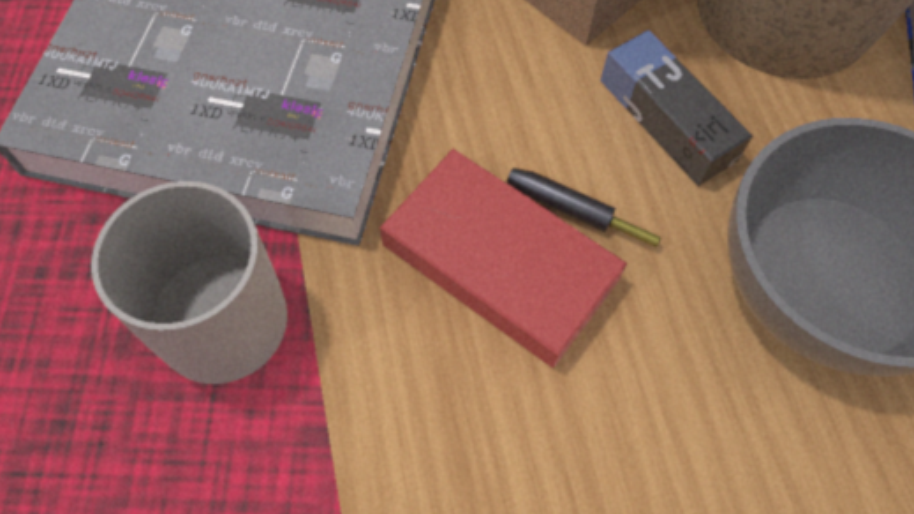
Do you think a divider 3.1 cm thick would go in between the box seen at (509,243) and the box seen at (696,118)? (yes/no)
Yes

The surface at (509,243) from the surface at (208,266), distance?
10.0 cm

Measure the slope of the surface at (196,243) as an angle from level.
89°

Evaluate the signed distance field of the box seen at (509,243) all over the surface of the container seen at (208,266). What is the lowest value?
3.7 cm

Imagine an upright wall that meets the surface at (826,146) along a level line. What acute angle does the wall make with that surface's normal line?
80°

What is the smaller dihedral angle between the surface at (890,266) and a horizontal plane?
0°

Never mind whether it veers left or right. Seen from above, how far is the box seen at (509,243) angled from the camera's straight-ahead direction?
54°

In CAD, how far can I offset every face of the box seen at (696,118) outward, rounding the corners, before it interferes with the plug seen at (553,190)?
2.8 cm

